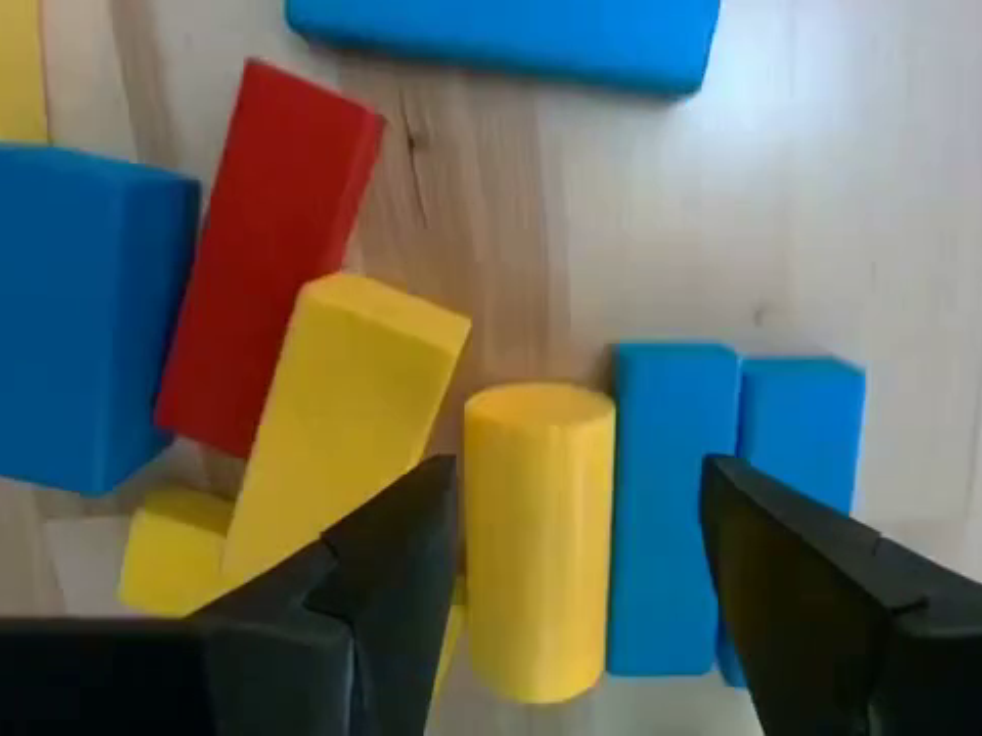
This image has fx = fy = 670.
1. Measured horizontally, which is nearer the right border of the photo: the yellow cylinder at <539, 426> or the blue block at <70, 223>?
the yellow cylinder
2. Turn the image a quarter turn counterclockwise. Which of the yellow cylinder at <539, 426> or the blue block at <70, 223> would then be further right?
the yellow cylinder
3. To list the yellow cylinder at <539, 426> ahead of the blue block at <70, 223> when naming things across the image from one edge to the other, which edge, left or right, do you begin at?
right
